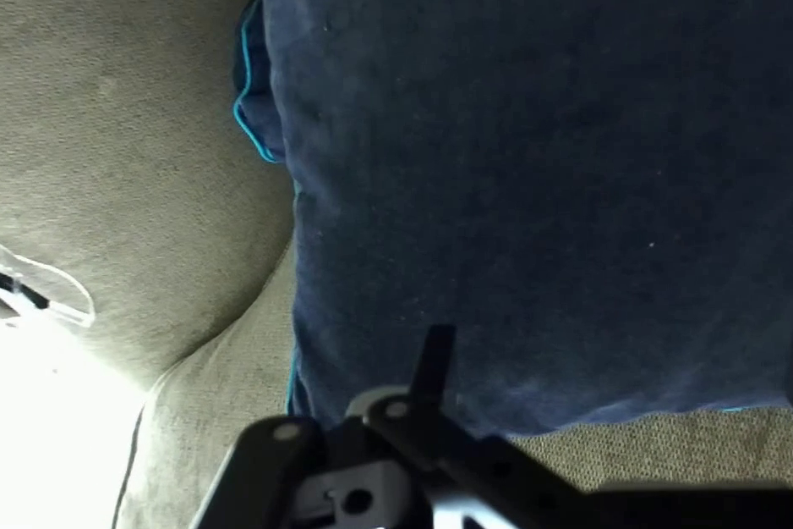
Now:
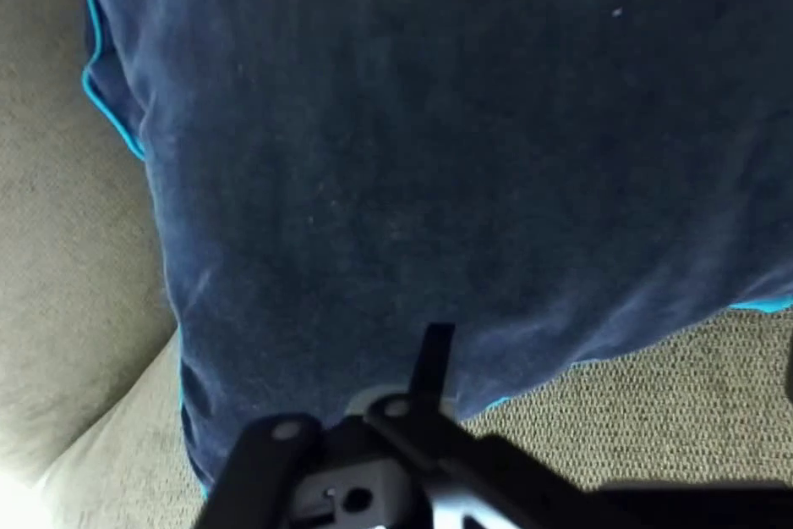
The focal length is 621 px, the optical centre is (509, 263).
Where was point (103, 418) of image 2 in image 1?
[210, 344]
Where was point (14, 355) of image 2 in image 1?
[148, 291]
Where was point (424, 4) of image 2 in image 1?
[538, 244]
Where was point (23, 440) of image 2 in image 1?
[145, 351]
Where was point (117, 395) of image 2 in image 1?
[220, 325]
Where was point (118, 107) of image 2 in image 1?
[257, 129]
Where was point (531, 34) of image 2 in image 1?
[599, 276]
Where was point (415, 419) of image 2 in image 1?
on the gripper
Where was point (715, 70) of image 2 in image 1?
[704, 316]
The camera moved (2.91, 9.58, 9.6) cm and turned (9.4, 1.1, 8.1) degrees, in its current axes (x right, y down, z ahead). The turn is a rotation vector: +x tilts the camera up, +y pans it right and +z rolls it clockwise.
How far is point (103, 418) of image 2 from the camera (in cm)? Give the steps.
In image 1: (210, 344)
Lens distortion: small
Without the rotation = (210, 344) rotated by (-9.4, -1.1, -8.1) degrees = (205, 497)
Shift in x = 205 - 103 = 102 px
Pixels from centre = 205 - 509 = -304 px
Depth = (focal length × move right - pixels from centre × move ahead) / shift = (621 × 2.91 - (-304) × 9.6) / 102 = (1807.11 - (-2918.4)) / 102 = 4725.51 / 102 = 46.3 cm
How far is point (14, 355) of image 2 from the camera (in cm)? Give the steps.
In image 1: (148, 291)
Lens distortion: small
Without the rotation = (148, 291) rotated by (-9.4, -1.1, -8.1) degrees = (137, 450)
Shift in x = 137 - 14 = 123 px
Pixels from centre = 137 - 509 = -372 px
Depth = (focal length × move right - pixels from centre × move ahead) / shift = (621 × 2.91 - (-372) × 9.6) / 123 = (1807.11 - (-3571.2)) / 123 = 5378.31 / 123 = 43.7 cm
